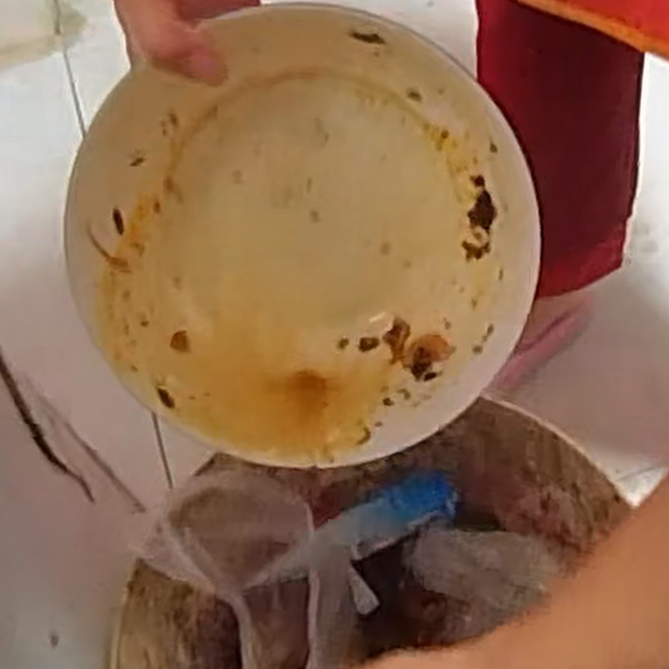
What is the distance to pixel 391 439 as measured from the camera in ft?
1.53

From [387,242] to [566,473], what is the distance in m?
0.19

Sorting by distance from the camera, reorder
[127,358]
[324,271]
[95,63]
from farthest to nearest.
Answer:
[95,63]
[324,271]
[127,358]

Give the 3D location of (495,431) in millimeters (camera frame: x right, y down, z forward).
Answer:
(100, 60, 606)

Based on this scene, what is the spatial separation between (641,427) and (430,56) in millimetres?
586

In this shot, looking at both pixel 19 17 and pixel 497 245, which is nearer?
pixel 497 245

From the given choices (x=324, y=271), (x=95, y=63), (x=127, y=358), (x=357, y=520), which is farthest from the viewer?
(x=95, y=63)

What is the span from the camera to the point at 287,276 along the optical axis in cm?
51.1

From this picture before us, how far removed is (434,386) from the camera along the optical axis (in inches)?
18.67

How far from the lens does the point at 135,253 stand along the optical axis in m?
0.48

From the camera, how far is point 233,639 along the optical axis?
0.69 m

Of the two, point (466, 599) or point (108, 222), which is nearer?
point (108, 222)

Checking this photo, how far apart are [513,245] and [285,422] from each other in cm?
13.9

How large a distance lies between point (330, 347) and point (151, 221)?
4.27 inches

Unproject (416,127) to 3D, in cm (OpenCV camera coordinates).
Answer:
(3.9, -9.9, 47.6)

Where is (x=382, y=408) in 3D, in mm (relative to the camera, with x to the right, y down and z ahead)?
(24, 37, 489)

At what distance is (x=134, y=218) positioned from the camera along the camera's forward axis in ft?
1.58

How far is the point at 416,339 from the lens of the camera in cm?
49.7

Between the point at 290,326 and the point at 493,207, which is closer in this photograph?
the point at 493,207

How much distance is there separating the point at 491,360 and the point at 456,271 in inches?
2.31

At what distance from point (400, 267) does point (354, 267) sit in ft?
0.08

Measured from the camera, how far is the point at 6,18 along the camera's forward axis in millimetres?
1374

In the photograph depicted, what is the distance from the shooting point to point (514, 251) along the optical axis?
0.45 metres
